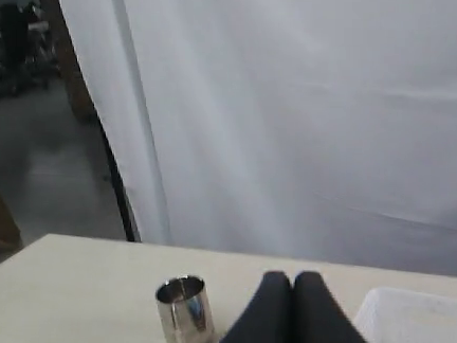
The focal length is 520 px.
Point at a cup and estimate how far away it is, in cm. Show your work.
Location: (185, 314)
Endpoints: (161, 319), (210, 308)
Size in the image = √((210 − 161)² + (319 − 308)²) = 50 px
Real size ≈ 6.3 cm
Distance = focal length × real size ÷ size in the image = 520 × 6.3 ÷ 50 = 65.5 cm
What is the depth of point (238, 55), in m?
1.12
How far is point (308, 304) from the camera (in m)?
0.10
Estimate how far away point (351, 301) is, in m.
0.75
